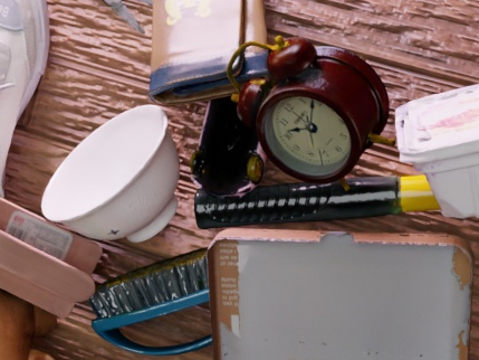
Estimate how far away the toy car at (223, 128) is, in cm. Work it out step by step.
Edge pixels: (243, 55), (237, 195)
Real span ≈ 10.4 cm
Span in pixels = √((243 - 237)² + (195 - 55)²) = 140 px
Focal length ≈ 1020 px
Distance from the camera = focal length × real span / span in pixels = 1020 × 10.4 / 140 = 75.8 cm
